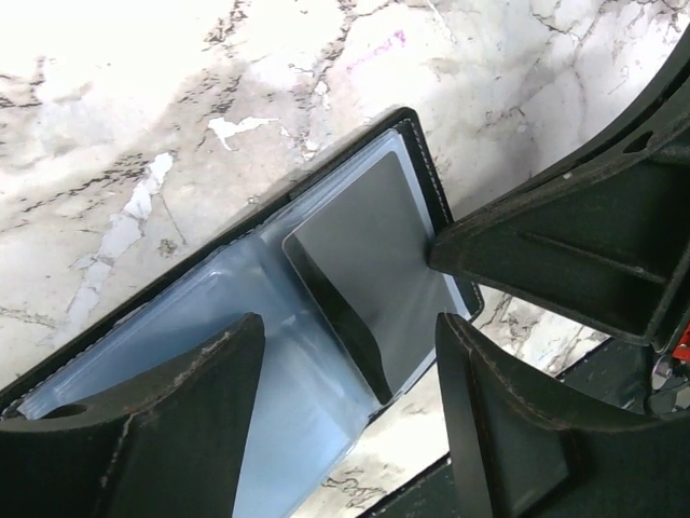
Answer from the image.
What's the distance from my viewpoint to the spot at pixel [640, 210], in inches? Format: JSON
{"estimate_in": 5.6}

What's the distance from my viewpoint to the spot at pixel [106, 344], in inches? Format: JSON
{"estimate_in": 5.4}

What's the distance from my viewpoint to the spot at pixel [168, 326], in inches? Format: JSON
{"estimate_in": 5.6}

